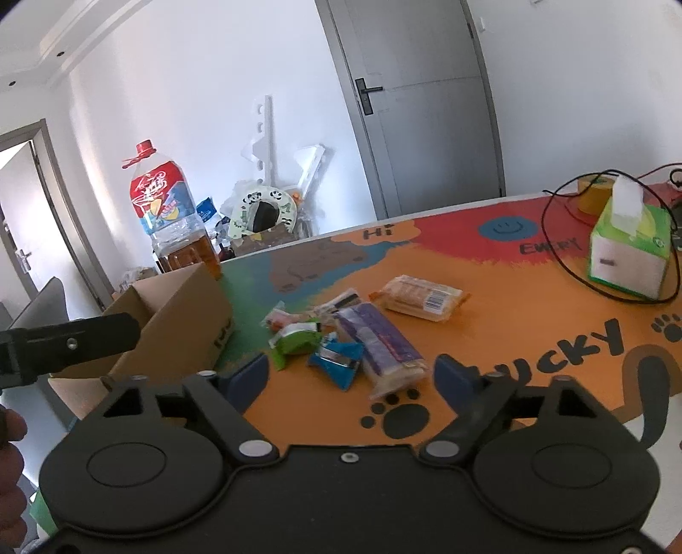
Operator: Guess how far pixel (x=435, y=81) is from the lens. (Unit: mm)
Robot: Roughly 1582 mm from the viewpoint.
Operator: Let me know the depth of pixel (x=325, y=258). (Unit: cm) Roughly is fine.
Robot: 52 cm, roughly.
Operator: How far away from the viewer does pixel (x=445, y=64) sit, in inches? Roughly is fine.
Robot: Roughly 60 in.
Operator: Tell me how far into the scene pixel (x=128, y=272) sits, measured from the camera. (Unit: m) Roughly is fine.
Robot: Maybe 2.32 m.
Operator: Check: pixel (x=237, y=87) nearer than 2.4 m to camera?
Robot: yes
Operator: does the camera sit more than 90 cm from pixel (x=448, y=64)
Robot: yes
